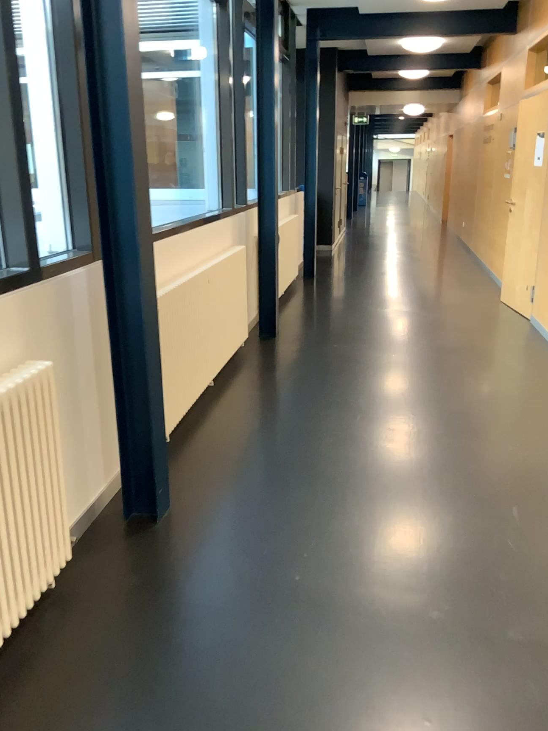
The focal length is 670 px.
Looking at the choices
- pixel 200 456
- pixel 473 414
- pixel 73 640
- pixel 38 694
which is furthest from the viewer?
pixel 473 414

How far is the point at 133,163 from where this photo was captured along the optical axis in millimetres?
2518

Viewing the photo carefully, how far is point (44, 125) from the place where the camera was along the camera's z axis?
2426 millimetres

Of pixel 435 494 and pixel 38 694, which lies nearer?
pixel 38 694

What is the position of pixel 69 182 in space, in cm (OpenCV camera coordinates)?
(-84, -75, 276)

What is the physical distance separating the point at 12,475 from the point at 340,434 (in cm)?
210

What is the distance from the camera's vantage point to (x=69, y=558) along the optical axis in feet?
8.35

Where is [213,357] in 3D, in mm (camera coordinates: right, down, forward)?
(-421, -54, 4654)

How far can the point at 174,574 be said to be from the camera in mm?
2496

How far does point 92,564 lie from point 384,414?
6.74 feet

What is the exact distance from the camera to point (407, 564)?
2.54 meters

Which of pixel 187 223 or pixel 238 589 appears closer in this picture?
pixel 238 589

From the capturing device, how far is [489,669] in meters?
2.02

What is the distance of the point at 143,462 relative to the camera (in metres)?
2.80

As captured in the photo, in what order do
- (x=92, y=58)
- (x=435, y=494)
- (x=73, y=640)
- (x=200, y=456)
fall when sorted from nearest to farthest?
(x=73, y=640) → (x=92, y=58) → (x=435, y=494) → (x=200, y=456)

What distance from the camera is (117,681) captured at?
196cm

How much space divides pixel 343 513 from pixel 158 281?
1651mm

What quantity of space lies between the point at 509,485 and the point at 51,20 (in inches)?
109

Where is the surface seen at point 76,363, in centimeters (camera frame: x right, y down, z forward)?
(-80, -1, 271)

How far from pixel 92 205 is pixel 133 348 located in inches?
25.7

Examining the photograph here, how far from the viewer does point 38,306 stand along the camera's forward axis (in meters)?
2.37

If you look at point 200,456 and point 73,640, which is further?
point 200,456

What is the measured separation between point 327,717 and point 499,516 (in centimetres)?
136
